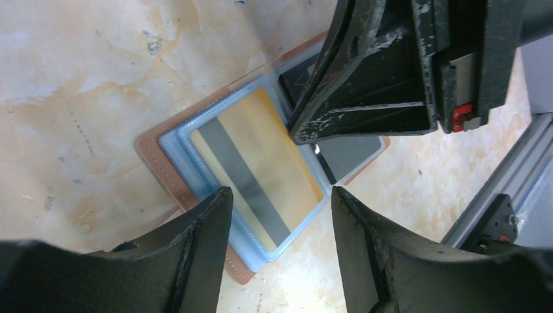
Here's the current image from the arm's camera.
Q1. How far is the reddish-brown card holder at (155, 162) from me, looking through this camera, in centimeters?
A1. about 14.3 cm

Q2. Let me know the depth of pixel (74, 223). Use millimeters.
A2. about 126 mm

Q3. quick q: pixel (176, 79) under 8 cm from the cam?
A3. no

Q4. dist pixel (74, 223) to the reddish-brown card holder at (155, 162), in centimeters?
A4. about 4.4 cm

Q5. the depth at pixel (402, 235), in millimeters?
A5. about 83 mm

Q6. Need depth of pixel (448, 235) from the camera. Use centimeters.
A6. about 30.4 cm

